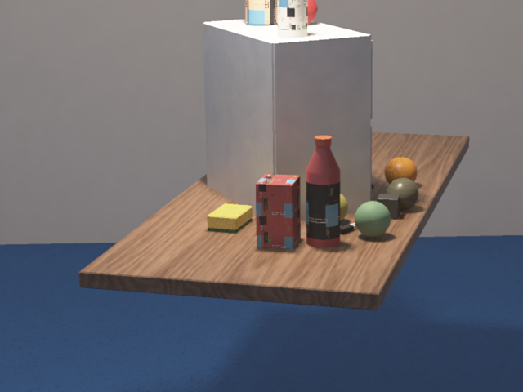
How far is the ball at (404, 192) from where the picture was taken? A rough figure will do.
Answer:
about 2.6m
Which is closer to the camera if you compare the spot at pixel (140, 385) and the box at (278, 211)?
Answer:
the box at (278, 211)
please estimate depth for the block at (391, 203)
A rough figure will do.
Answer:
about 2.6m
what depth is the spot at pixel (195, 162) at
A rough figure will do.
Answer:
about 5.1m
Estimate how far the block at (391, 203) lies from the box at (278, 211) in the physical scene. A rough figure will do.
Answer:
about 0.3m
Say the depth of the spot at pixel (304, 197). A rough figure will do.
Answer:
about 2.6m
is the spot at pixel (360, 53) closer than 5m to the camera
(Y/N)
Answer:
Y
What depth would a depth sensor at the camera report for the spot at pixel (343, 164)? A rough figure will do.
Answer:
about 2.6m
